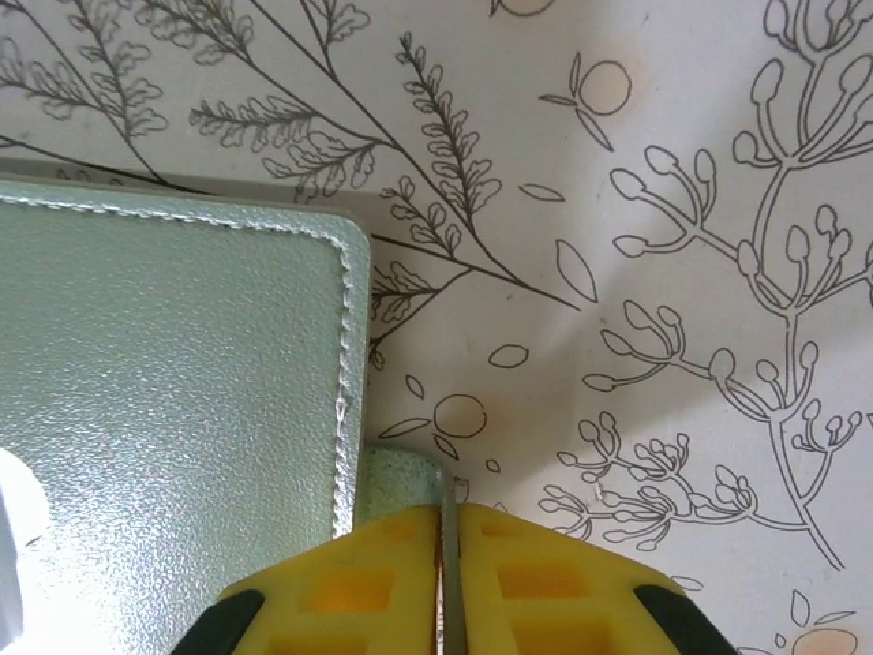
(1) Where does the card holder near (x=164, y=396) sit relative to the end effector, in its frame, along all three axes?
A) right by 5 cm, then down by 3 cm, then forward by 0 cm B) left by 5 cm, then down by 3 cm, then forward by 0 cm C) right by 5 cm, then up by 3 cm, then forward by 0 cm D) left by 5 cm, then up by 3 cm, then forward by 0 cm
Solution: D
